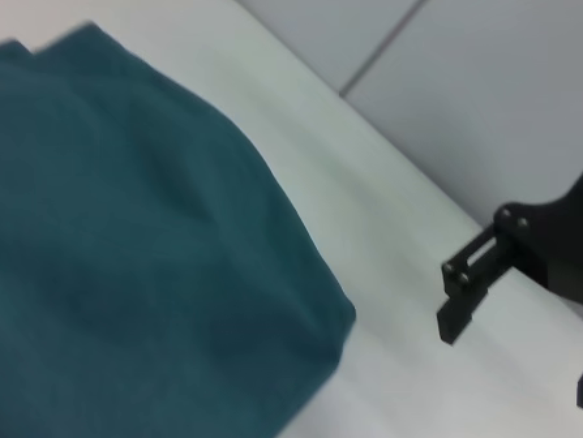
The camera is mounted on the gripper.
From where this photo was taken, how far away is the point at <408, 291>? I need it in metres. 0.580 m
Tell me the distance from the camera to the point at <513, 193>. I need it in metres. 0.796 m
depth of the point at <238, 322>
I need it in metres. 0.412 m
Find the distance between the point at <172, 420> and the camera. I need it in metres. 0.337 m
